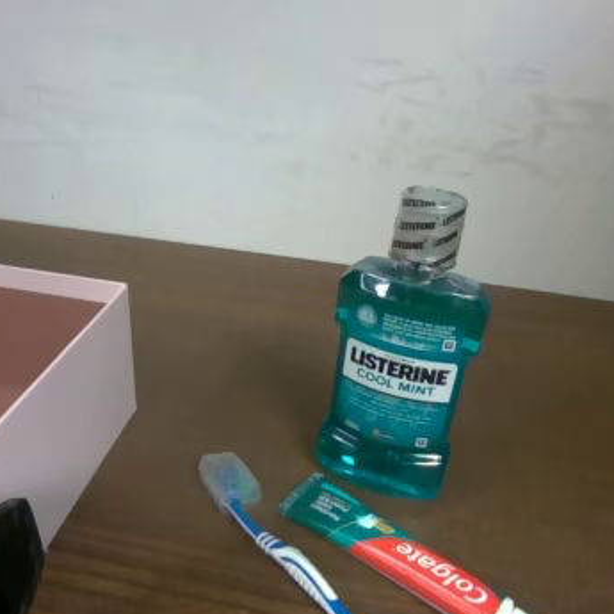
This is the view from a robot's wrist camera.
Question: To measure how far the toothpaste tube at (447, 581) is from the gripper, holding the tape's zero end at the gripper, which way would the tape run as seen from the camera, left or right?
Answer: right

Question: Suppose the wrist-camera picture is spun 180 degrees. Of the toothbrush at (225, 474) or the teal mouthwash bottle at (412, 314), which ends up closer to the image's top?
Answer: the toothbrush

Question: When the wrist drifts left in the image from above the toothbrush at (225, 474), is it going toward or away from the teal mouthwash bottle at (412, 314)?
Answer: away from

Question: In which direction, right or left, would the toothpaste tube at (447, 581) travel across the frame if it were taken away from the middle?
Answer: right

Question: With the camera looking straight north, which compass direction, west or east, leads from the toothbrush at (225, 474) toward the teal mouthwash bottle at (412, 314)?
Answer: east

